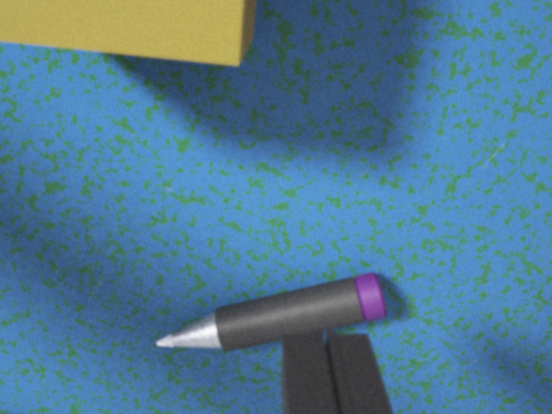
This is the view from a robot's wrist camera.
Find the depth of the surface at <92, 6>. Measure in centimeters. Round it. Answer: About 9 centimeters.
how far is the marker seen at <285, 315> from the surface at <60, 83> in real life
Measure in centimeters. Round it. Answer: I'd say 11 centimeters.
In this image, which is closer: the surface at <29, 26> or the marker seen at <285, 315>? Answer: It's the surface at <29, 26>.
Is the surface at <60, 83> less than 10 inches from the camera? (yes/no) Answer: Yes.
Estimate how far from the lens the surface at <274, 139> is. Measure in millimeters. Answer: About 165 millimeters.
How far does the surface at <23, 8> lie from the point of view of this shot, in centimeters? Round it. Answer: The depth is 9 centimeters.
